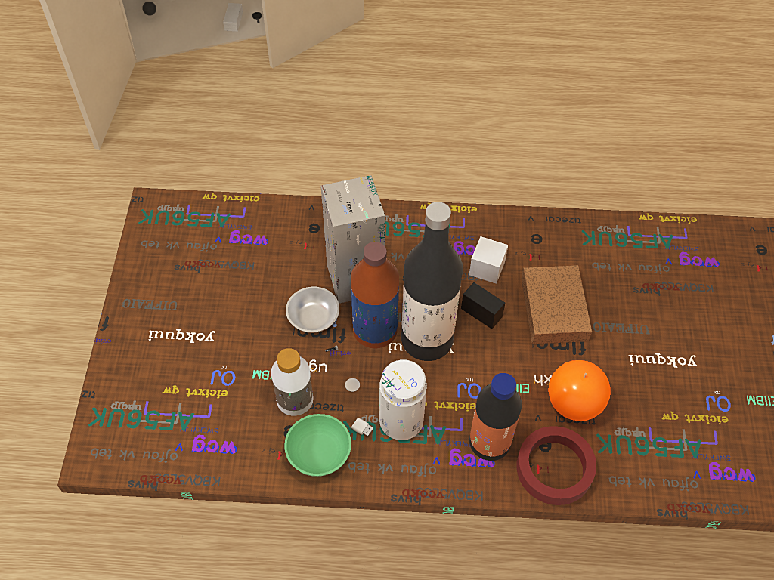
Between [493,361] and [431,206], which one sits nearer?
[431,206]

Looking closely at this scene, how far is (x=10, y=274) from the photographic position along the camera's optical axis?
7.521 ft

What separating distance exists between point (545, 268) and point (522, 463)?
1.033 feet

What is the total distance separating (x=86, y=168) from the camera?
2476 mm

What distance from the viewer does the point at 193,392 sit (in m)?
1.336

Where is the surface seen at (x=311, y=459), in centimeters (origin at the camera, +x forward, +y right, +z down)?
(127.8, -10.2, 22.9)

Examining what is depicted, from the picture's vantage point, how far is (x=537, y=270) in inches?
55.83

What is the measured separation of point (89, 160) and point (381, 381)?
1554mm

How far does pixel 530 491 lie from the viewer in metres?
1.251

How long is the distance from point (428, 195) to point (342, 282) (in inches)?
43.34

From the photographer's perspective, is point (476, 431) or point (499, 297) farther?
point (499, 297)

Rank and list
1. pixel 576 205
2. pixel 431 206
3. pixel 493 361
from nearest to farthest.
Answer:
pixel 431 206 < pixel 493 361 < pixel 576 205

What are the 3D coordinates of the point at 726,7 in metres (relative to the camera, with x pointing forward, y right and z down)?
(2.840, 1.015, -0.848)

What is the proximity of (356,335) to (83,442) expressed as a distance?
1.325ft

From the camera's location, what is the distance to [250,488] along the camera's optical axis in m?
1.259

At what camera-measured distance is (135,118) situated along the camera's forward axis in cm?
257.3

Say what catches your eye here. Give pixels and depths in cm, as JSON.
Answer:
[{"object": "bottle", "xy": [292, 383], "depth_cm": 124.5}]

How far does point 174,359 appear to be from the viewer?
136.4cm
